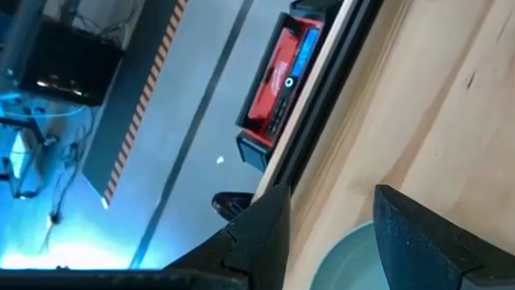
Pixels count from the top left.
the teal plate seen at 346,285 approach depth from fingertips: 5.9 inches
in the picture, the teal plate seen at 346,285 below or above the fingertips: Below
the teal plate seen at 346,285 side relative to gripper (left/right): Right
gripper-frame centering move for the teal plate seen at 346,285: 1.0 inches right, 6.6 inches down
